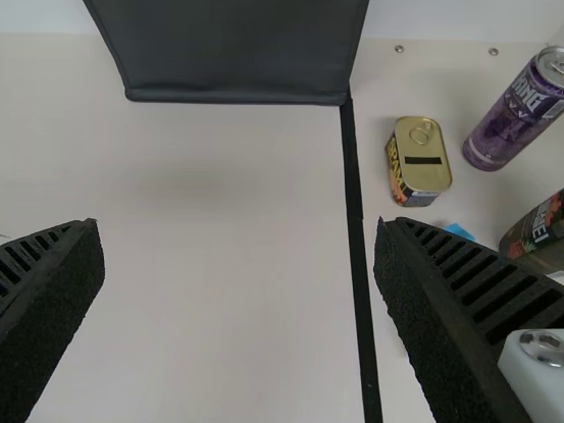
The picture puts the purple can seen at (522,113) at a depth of 420mm.
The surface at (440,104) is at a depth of 557mm.
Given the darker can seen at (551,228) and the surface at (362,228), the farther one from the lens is the surface at (362,228).
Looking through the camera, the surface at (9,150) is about 493mm away.
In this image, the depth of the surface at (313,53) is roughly 468mm.
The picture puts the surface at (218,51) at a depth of 461mm.
